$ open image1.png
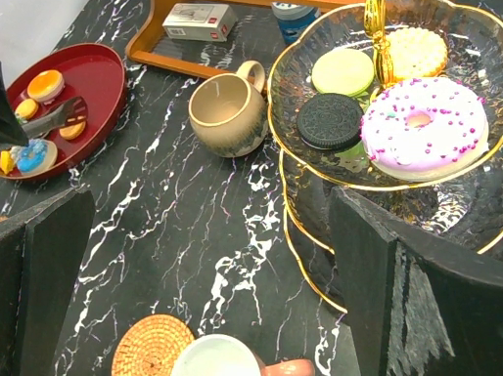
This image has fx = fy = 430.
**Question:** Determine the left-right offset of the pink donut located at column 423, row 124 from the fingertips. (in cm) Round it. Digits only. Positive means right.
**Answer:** +12

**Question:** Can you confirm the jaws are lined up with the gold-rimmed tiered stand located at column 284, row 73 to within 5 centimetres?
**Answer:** nope

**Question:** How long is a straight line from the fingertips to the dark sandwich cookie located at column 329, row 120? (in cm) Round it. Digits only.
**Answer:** 16

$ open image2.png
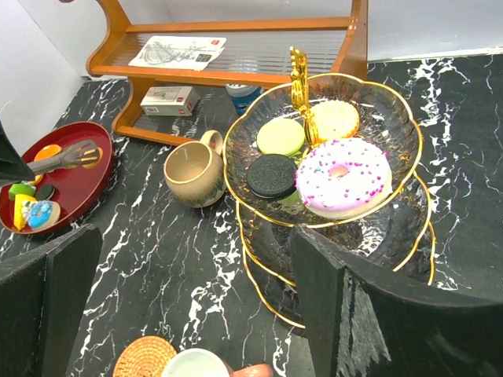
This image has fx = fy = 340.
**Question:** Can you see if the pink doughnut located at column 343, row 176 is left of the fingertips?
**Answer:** nope

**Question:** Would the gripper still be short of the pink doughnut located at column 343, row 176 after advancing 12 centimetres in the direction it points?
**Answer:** nope

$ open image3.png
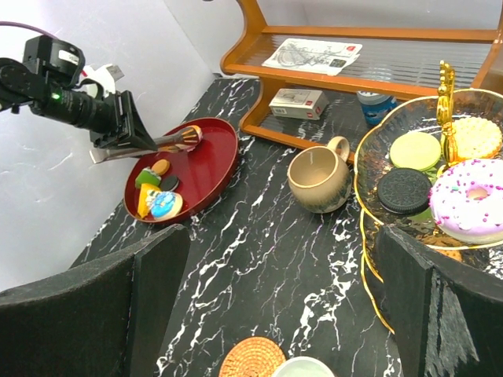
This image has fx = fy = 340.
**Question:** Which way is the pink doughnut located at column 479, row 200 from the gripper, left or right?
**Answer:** right

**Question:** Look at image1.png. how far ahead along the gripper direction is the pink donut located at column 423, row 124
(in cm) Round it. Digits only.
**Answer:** 8

